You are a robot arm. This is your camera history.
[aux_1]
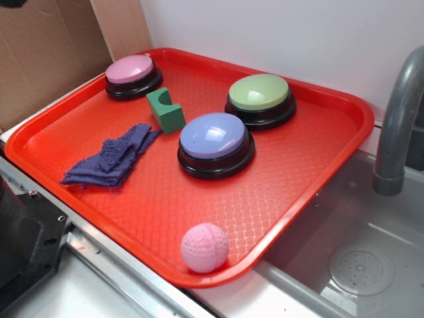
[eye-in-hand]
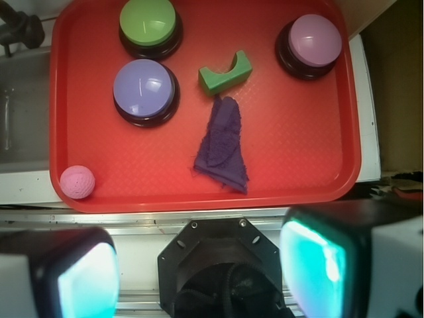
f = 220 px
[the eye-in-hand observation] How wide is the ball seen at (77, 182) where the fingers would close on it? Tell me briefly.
I'd say 40 mm.
